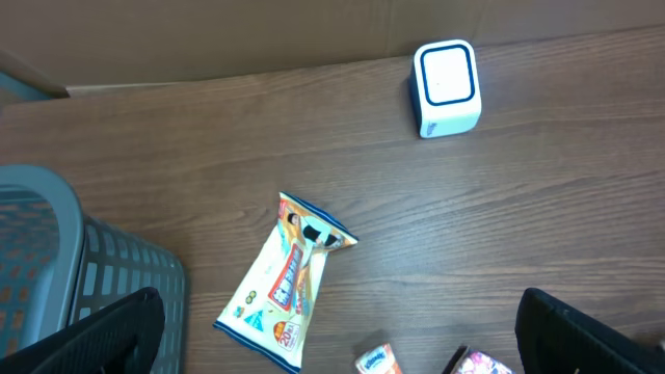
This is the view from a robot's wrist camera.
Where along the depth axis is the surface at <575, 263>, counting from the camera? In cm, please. 47.8 cm.
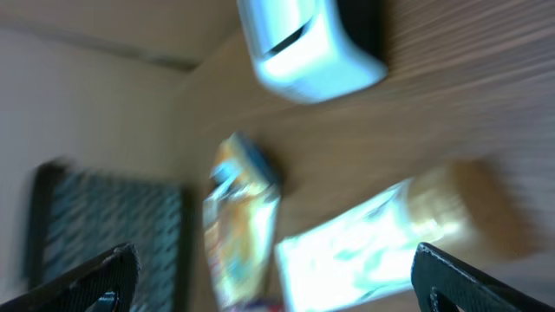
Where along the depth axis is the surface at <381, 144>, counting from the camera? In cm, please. 20.7 cm.
